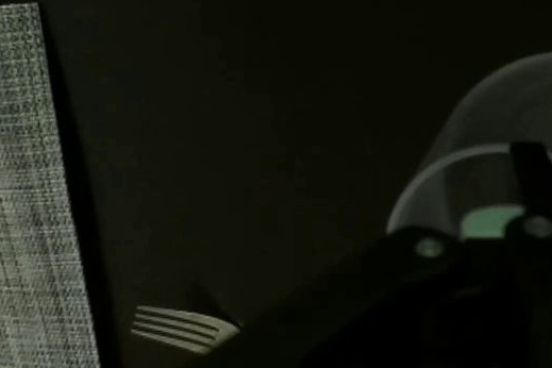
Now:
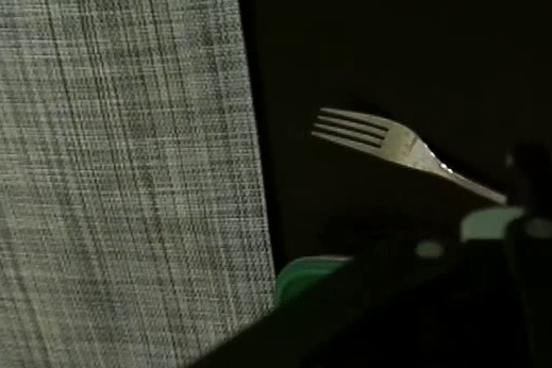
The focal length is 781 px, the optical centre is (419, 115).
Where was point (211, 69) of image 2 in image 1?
[42, 250]
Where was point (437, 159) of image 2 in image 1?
hidden
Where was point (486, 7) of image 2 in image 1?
[307, 209]
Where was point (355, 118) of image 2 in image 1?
[184, 315]
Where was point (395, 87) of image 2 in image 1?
[223, 285]
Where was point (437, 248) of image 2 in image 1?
on the gripper
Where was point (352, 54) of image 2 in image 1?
[179, 245]
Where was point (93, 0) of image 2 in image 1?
out of view
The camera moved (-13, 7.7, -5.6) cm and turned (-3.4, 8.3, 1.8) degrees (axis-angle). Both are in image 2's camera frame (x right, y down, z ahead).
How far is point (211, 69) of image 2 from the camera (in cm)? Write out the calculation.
In image 1: (42, 250)
Lens distortion: small
Without the rotation = (42, 250) rotated by (3.4, -8.3, -1.8) degrees = (-100, 227)
Disparity in x = -100 − 211 = -311 px
Pixels from centre = -100 − 419 = -519 px
Depth = (focal length × move right − pixels from centre × move ahead) / disparity = (781 × (-13) − (-519) × (-5.6)) / (-311) = (-10153 − 2906.4) / (-311) = -13059.4 / (-311) = 42.0 cm
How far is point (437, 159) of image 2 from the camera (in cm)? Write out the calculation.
In image 1: hidden, so can't triangulate
Depth by eye ≈ 41.5 cm
